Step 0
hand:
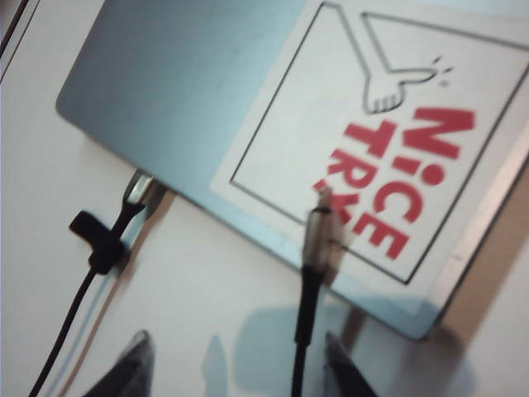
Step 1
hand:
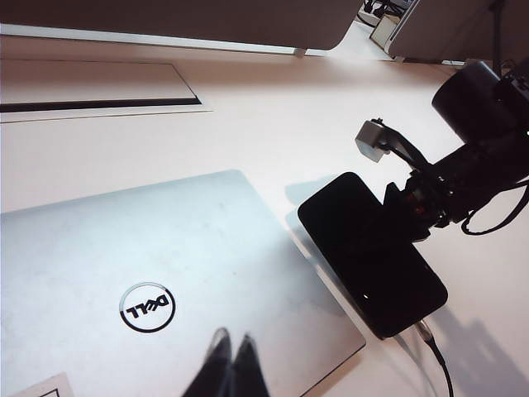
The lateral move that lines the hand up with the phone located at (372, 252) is 4.3 inches right.
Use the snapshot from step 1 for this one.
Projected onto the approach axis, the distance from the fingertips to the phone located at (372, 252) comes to 9.7 inches.
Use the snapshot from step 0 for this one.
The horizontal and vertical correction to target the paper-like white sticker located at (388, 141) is 1.8 inches right and 1.4 inches up.
